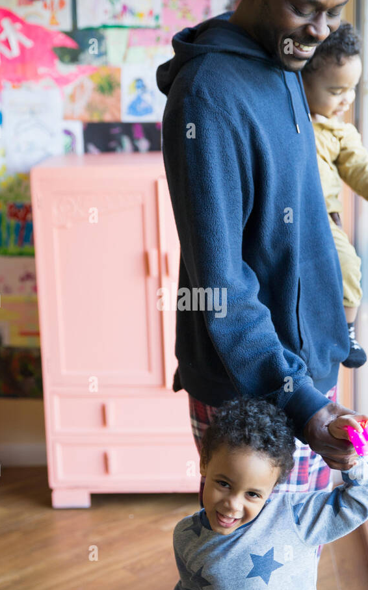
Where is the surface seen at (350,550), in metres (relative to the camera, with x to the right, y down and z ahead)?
(0.56, 0.86, 2.87)

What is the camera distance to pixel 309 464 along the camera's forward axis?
1.44 meters

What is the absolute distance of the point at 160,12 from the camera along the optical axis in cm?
338

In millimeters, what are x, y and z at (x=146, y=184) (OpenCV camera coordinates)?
(-130, -384, 3032)

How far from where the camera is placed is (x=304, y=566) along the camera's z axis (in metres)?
1.35

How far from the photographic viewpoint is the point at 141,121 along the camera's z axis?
3.45 m

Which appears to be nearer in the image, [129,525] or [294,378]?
[294,378]

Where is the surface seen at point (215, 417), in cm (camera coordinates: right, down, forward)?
(5, 18, 128)

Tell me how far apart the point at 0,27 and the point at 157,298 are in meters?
1.27

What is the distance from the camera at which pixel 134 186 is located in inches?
120

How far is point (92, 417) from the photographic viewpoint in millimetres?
3235

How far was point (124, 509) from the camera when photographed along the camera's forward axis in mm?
3276

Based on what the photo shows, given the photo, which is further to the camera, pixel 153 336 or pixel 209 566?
pixel 153 336

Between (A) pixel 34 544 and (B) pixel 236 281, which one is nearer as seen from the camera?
(B) pixel 236 281

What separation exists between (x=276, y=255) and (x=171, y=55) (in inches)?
88.7

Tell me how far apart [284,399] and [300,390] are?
3cm

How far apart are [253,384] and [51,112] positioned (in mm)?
2482

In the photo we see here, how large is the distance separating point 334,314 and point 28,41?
2428 millimetres

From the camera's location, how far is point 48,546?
3005 millimetres

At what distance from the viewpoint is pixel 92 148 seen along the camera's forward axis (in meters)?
3.49

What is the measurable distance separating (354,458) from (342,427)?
1.8 inches
